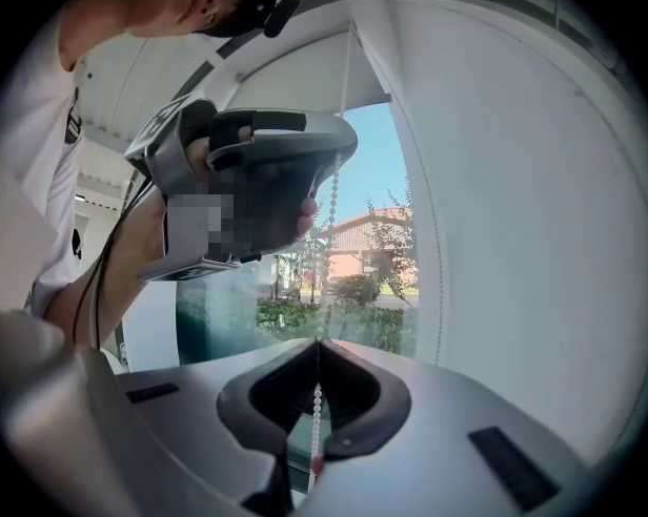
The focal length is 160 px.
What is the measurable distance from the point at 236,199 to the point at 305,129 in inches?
3.18

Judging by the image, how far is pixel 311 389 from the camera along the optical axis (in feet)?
0.233

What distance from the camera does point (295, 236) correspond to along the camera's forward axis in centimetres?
13.8

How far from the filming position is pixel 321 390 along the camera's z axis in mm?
74

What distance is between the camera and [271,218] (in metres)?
0.132

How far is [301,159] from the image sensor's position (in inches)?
4.75

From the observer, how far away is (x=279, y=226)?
13.4cm

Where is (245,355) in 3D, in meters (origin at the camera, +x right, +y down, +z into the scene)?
(-0.035, 0.043, 0.060)

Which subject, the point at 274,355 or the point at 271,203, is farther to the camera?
the point at 271,203

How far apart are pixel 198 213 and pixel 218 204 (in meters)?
0.018

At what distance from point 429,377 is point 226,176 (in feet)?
0.583

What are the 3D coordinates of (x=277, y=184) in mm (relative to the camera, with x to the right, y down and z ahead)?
(-40, -64, 126)

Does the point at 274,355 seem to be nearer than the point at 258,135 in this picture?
Yes

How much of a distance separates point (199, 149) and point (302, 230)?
120mm

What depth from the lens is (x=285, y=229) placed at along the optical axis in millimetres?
136

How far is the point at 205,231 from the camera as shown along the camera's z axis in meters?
0.106

